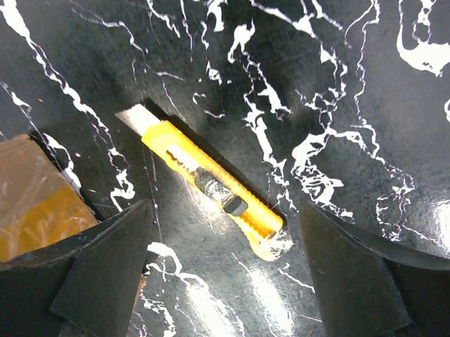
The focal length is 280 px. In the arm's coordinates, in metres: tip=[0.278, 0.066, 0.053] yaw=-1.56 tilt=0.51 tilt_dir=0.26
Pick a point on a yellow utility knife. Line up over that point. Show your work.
Yellow utility knife: at (211, 182)
Where the gripper would land: (232, 180)
Gap right in the image: about -0.013 m
Gap up in the image: about 0.000 m
Image right, in the arm's axes = (cos(yaw), sin(yaw)) = (cos(-1.56), sin(-1.56)) = (0.011, -1.000)
Image up, in the arm's axes = (-sin(yaw), cos(yaw)) = (1.000, 0.011)
Move = gap right * image right + gap up * image up = -0.013 * (0.011, -1.000) + 0.000 * (1.000, 0.011) = (0.000, 0.013) m
Goal = tip + move = (0.278, 0.066) + (0.000, 0.013) = (0.278, 0.079) m
Length of the move = sqrt(0.000^2 + 0.013^2) = 0.013 m
Lined up to begin with (within 0.02 m)? 0.013 < 0.02, so yes
